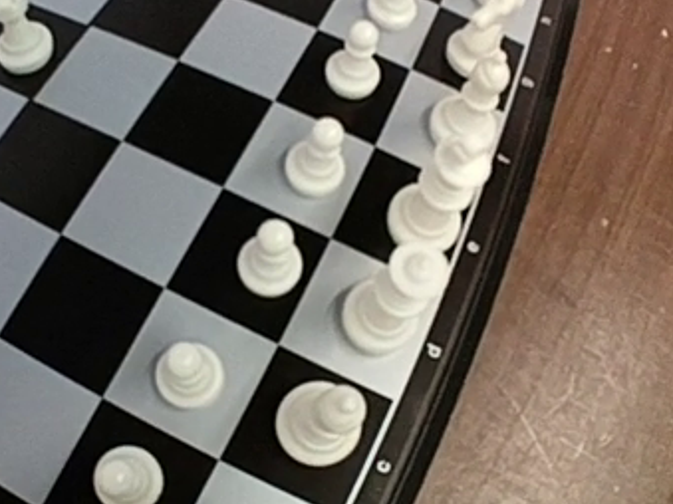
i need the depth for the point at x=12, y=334 15.1 cm
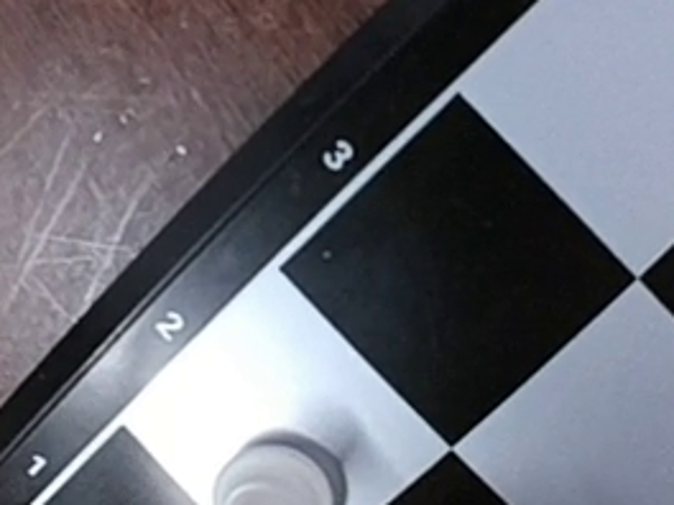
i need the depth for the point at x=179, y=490 11.5 cm
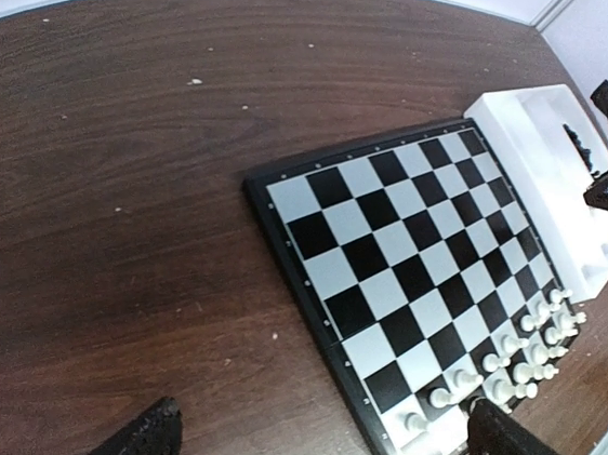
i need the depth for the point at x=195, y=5 35.2 cm
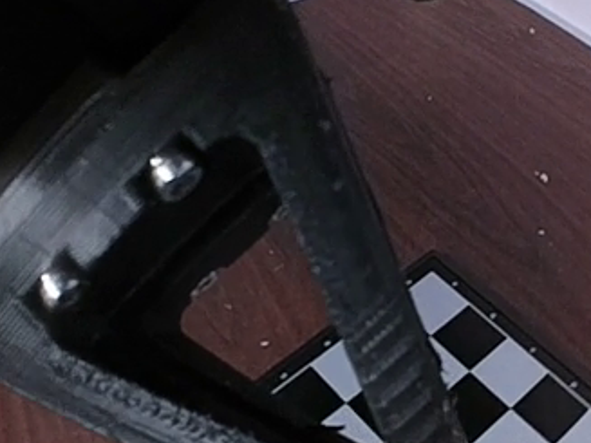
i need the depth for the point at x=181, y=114 7.2 cm
